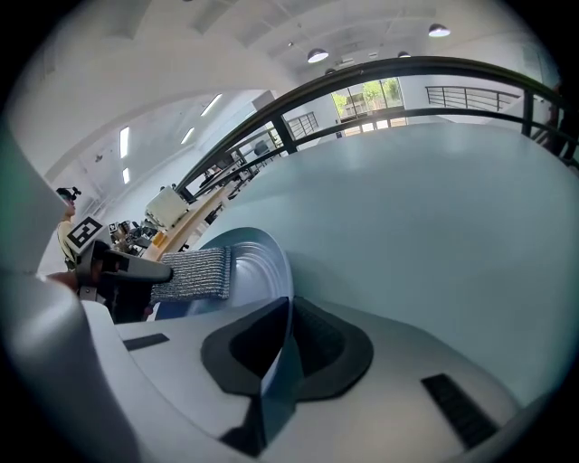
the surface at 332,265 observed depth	13.8 centimeters
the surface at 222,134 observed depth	465.9 centimeters
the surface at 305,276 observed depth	14.3 centimeters
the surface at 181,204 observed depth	96.6 centimeters
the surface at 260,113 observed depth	55.4 centimeters
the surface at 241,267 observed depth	16.6 centimeters
